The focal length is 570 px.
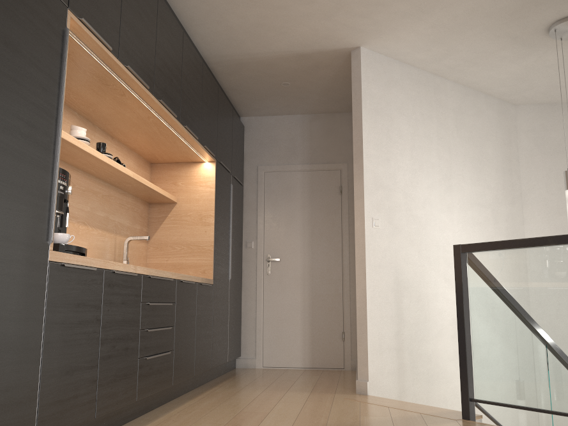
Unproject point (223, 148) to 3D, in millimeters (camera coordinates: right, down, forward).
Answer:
(-562, -607, 5276)

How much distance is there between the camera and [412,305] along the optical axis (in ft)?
14.9

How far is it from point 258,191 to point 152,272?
9.35ft

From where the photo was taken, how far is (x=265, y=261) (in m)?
6.01

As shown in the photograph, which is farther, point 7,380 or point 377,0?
point 377,0

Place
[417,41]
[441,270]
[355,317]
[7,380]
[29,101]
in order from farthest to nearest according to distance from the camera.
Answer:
[355,317]
[441,270]
[417,41]
[29,101]
[7,380]

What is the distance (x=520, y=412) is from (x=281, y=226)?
121 inches

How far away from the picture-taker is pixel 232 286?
555 cm

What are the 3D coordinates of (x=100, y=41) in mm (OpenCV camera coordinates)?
(-899, -838, 2743)

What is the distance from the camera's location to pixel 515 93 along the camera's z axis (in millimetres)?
5587

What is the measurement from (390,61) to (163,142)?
2.02 m

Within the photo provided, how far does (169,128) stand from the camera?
4.01 m

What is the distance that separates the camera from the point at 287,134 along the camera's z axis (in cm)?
620

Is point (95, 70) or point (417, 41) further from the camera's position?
point (417, 41)

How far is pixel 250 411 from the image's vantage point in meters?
3.47

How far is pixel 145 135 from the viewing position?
419 cm

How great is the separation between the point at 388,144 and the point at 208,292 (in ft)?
6.26

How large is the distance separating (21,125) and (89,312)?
936 mm

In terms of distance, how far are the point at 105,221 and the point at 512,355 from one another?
2.82 metres

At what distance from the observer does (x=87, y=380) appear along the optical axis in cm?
256

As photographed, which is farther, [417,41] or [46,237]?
[417,41]

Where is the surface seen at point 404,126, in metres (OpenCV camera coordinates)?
(1.01, -0.73, 4.78)

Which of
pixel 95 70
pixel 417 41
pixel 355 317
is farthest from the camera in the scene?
pixel 355 317
